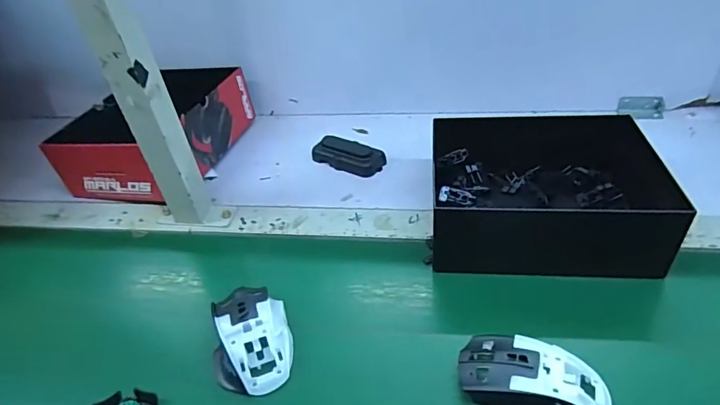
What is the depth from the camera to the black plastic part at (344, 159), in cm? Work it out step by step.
Opposite edges: (313, 146), (383, 166)
Actual size across the view ≈ 10.3 cm
Apparent size = √((383 − 313)² + (166 − 146)²) = 73 px
Focal length ≈ 460 px
Depth = focal length × actual size ÷ apparent size = 460 × 10.3 ÷ 73 = 64.9 cm
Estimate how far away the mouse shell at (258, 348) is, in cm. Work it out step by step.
Opposite edges: (252, 287), (252, 396)
Actual size across the view ≈ 10.2 cm
Apparent size = 396 − 287 = 109 px
Depth = focal length × actual size ÷ apparent size = 460 × 10.2 ÷ 109 = 43.0 cm
